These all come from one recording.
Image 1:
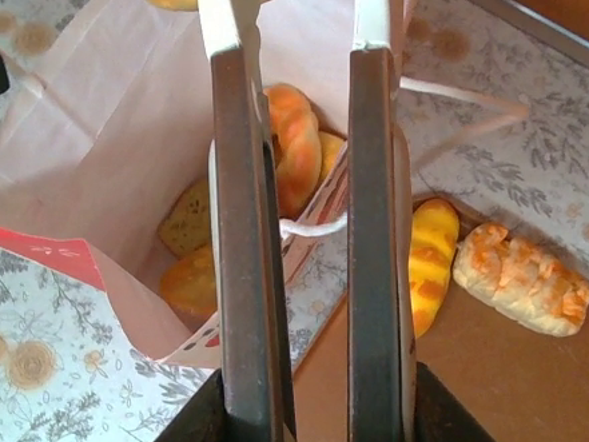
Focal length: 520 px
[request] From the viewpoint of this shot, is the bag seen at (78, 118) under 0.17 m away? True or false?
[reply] False
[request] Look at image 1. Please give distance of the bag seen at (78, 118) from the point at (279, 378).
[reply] 0.220 m
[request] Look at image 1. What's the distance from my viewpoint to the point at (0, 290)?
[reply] 0.460 m
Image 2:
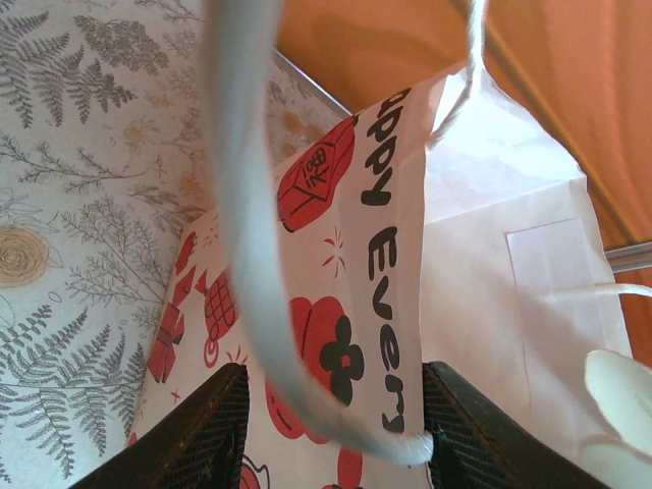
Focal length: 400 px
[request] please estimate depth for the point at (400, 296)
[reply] 0.114 m
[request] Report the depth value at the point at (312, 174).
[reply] 0.177 m
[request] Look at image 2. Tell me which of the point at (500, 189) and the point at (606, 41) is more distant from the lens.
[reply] The point at (606, 41)
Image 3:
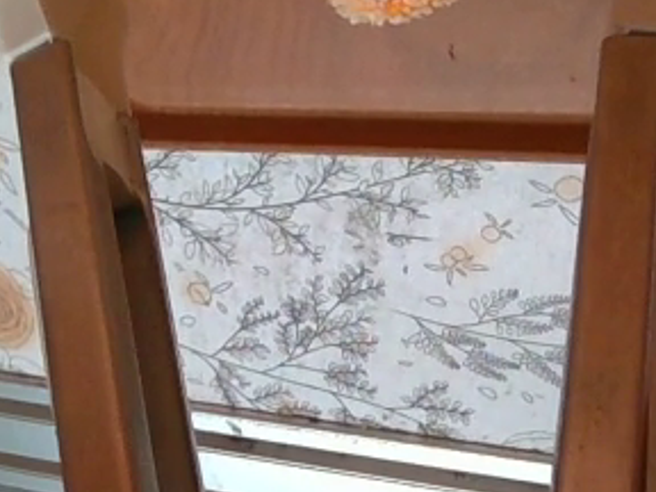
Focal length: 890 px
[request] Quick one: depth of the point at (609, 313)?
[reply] 0.078 m
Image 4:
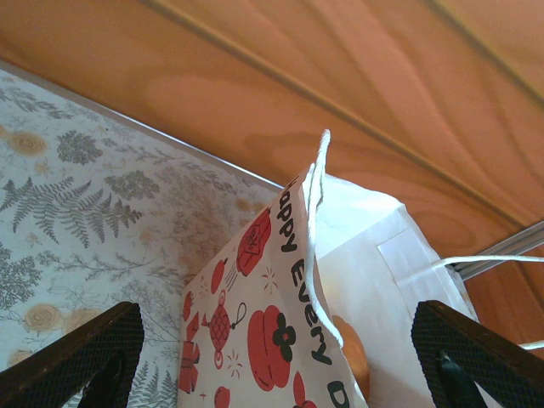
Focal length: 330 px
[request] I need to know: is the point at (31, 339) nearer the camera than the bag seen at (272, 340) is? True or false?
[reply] False
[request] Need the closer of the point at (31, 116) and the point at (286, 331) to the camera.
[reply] The point at (286, 331)
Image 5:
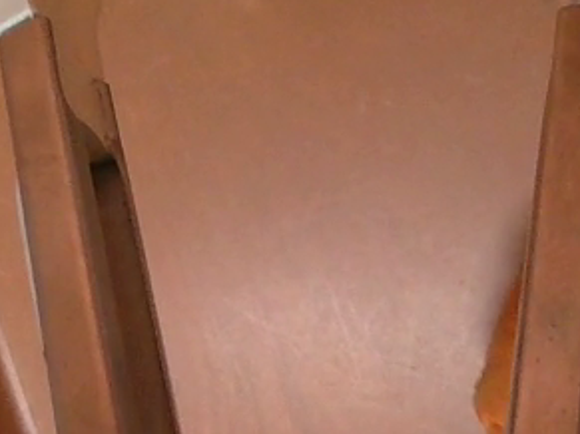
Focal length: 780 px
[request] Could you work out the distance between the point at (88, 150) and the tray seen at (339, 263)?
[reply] 0.139 m
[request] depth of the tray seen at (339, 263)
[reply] 0.217 m
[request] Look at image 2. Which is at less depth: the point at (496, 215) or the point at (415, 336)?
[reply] The point at (415, 336)
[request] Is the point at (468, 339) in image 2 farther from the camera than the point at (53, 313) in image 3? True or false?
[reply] True
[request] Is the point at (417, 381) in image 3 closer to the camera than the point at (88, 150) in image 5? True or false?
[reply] False
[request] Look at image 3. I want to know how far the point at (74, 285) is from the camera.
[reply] 0.081 m
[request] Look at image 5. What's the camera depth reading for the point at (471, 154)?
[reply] 0.197 m
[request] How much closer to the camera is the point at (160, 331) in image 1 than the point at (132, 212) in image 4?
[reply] 0.235 m
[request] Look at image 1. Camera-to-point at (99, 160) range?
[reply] 0.288 m
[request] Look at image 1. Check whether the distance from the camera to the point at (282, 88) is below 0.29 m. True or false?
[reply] False
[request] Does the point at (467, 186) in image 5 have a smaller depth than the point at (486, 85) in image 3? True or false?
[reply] True
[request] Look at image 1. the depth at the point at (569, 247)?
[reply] 0.466 m
